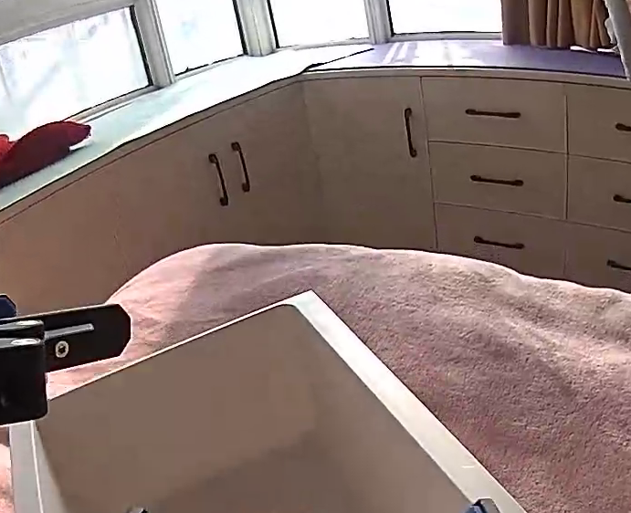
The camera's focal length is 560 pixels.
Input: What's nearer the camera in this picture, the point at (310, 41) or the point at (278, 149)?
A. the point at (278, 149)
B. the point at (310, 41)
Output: A
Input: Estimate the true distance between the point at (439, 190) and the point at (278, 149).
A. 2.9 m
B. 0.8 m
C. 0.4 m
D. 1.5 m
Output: C
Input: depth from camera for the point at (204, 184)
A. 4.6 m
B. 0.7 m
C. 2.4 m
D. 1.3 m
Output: D
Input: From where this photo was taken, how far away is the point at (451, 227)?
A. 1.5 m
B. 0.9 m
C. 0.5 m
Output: A
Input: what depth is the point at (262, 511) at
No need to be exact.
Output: 0.3 m
